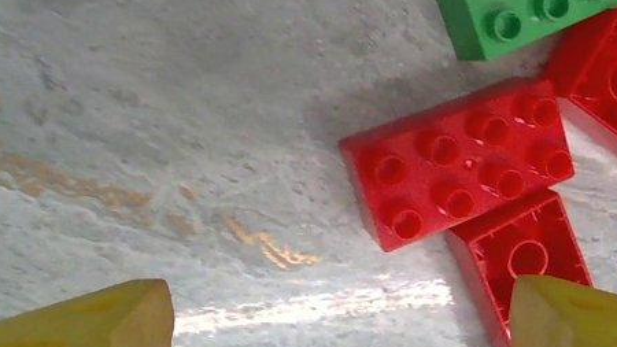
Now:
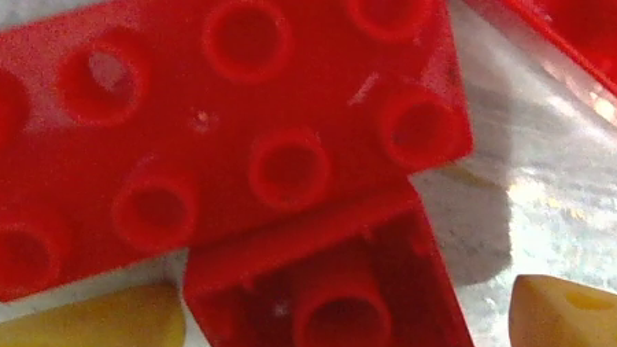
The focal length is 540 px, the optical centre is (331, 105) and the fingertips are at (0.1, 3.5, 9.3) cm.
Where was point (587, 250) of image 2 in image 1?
out of view
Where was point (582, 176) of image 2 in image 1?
out of view
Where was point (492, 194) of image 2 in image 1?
[574, 206]
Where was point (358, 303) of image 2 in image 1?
[534, 246]
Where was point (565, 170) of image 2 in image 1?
[608, 192]
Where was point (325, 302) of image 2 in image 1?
[521, 244]
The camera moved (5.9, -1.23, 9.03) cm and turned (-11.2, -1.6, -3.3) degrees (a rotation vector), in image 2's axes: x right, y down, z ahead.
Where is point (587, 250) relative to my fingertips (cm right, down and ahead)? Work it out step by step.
Match in image 1: out of view, so can't triangulate
Depth by eye: about 10.2 cm
Right of the camera = (x - centre x) * depth / focal length = (587 - 331) * 10.2 / 540 = 4.8 cm
Down from the camera = (y - centre y) * depth / focal length = (250 - 105) * 10.2 / 540 = 2.7 cm
Offset = (right, down, depth) - fingertips = (4.8, 2.7, 10.2) - (0.1, 3.5, 9.3) = (4.7, -0.8, 0.9) cm
Between the fingers? maybe
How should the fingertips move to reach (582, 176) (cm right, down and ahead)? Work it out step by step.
Match in image 1: out of view, so can't triangulate
Depth by eye: about 9.7 cm
Right of the camera = (x - centre x) * depth / focal length = (582 - 331) * 9.7 / 540 = 4.5 cm
Down from the camera = (y - centre y) * depth / focal length = (176 - 105) * 9.7 / 540 = 1.3 cm
Offset = (right, down, depth) - fingertips = (4.5, 1.3, 9.7) - (0.1, 3.5, 9.3) = (4.4, -2.2, 0.4) cm
Between the fingers? maybe
